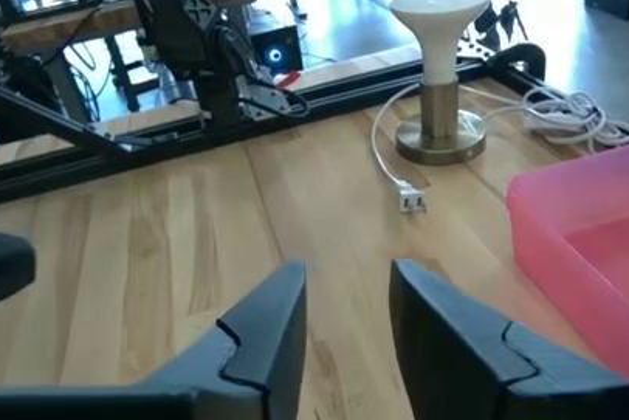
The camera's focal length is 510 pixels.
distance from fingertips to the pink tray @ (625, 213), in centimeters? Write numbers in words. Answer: Thirty-nine centimetres.
